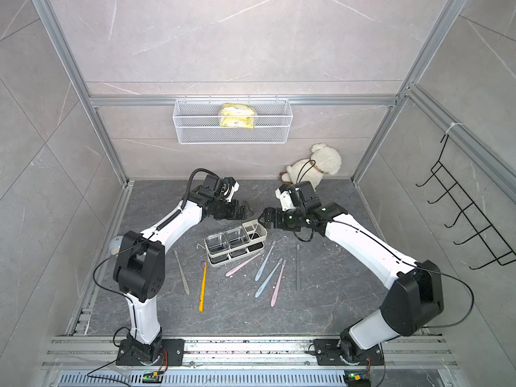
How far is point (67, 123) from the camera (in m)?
0.847
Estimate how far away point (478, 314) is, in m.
0.666
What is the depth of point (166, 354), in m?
0.744
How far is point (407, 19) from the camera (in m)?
0.753
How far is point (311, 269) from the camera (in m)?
0.933
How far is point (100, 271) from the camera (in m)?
0.946
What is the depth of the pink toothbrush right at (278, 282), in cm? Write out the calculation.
Opposite edges: (271, 305), (284, 259)
Actual size: about 17.8 cm
Size in the image = sqrt((284 - 271)^2 + (305 - 259)^2) = 48 px
Focal length: about 240 px
Distance = focal length * actual size / size in the image = 240 * 17.8 / 48 = 89.0 cm
